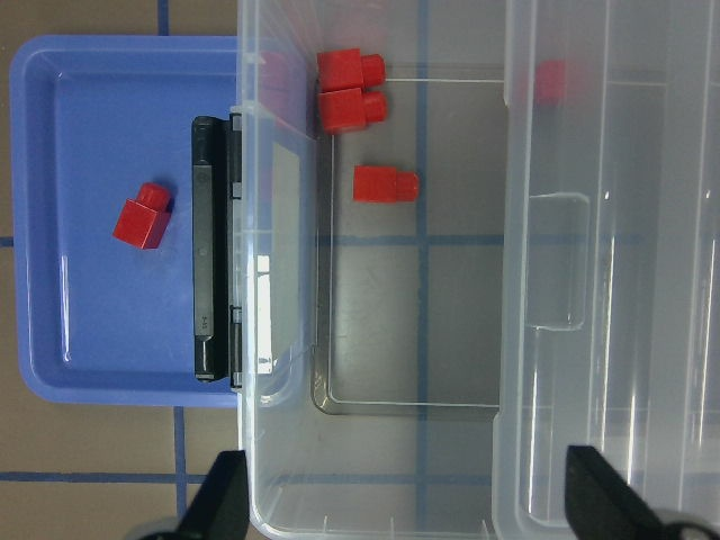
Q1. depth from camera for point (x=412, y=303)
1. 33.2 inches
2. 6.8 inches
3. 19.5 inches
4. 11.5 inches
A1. 3.

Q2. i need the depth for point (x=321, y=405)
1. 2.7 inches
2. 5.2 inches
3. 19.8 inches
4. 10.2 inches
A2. 3.

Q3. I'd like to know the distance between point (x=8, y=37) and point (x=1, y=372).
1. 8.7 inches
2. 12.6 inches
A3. 2.

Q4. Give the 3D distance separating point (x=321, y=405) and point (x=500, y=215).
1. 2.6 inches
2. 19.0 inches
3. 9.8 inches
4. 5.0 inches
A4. 3.

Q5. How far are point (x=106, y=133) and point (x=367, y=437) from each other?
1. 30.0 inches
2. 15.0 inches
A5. 2.

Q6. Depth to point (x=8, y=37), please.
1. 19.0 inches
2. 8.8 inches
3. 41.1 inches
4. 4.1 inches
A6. 1.

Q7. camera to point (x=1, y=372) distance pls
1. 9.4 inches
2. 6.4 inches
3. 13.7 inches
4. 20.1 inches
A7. 4.

